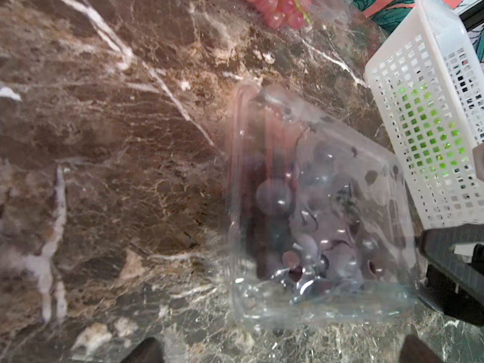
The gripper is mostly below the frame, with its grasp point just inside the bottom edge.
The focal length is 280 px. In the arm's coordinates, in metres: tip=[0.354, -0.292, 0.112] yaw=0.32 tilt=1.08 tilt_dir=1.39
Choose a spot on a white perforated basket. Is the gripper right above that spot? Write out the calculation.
White perforated basket: at (437, 128)
Where the gripper would land: (167, 340)
Offset right in the image ≈ 0.267 m
Offset up in the image ≈ 0.212 m
Image right, in the arm's axes = (cos(yaw), sin(yaw)) = (cos(0.32), sin(0.32)) = (0.949, 0.315)
Image up, in the arm's axes = (-sin(yaw), cos(yaw)) = (-0.315, 0.949)
Move = offset right × image right + offset up × image up = 0.267 × (0.949, 0.315) + 0.212 × (-0.315, 0.949) = (0.187, 0.285) m
Goal = tip + move = (0.354, -0.292) + (0.187, 0.285) = (0.541, -0.007) m
Length of the move = √(0.187² + 0.285²) = 0.341 m
Lined up (within 0.02 m)? 0.341 ≥ 0.02, so no
